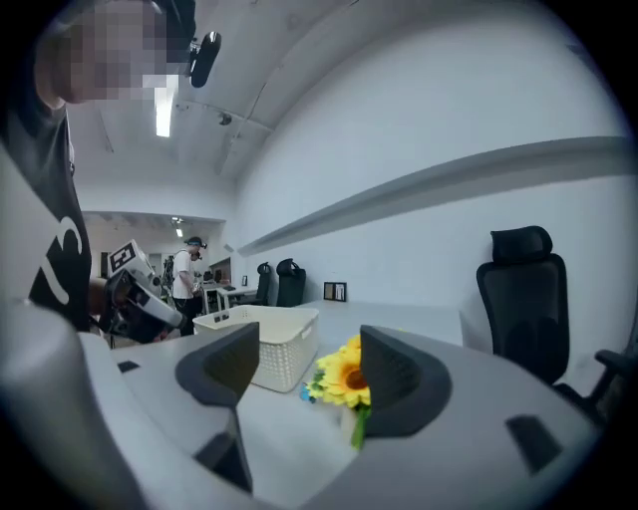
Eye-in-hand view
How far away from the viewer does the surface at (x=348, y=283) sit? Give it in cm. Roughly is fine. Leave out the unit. 112
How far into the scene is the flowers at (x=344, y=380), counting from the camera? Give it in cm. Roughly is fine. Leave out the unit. 17
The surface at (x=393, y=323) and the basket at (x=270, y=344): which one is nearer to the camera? basket at (x=270, y=344)
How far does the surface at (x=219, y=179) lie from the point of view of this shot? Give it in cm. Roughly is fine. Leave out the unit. 262
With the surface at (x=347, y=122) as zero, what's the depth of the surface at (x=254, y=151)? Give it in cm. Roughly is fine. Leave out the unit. 128
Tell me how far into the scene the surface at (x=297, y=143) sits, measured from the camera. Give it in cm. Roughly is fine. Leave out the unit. 134
